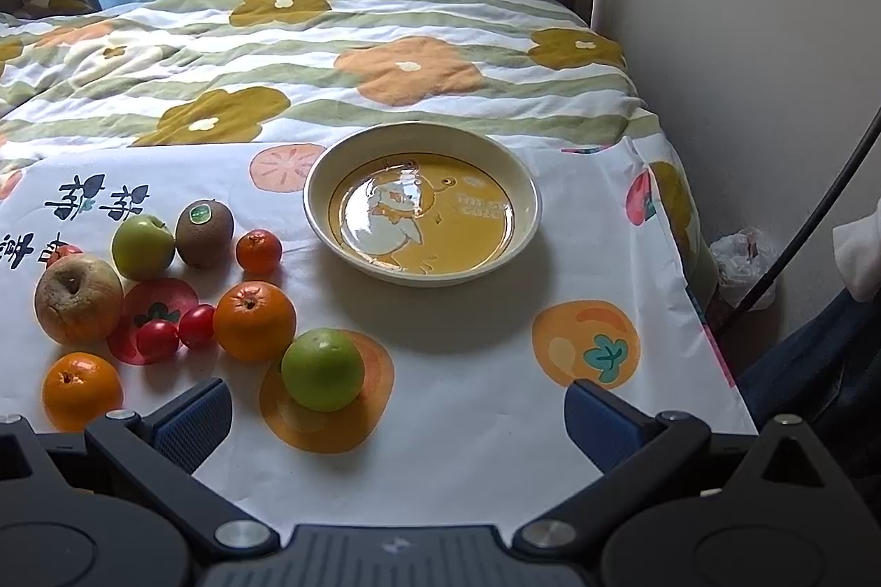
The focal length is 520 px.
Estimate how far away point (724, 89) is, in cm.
85.6
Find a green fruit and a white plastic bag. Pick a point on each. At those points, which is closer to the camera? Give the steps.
Green fruit: pixel (322, 365), depth: about 31.7 cm
White plastic bag: pixel (745, 254), depth: about 79.1 cm
Compare the depths: 31.7 < 79.1
Closer: green fruit
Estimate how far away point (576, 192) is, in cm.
48.3
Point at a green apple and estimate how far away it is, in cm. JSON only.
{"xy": [143, 244], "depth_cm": 37.9}
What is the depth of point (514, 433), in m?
0.33
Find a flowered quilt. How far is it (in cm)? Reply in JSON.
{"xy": [283, 61], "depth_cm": 97.4}
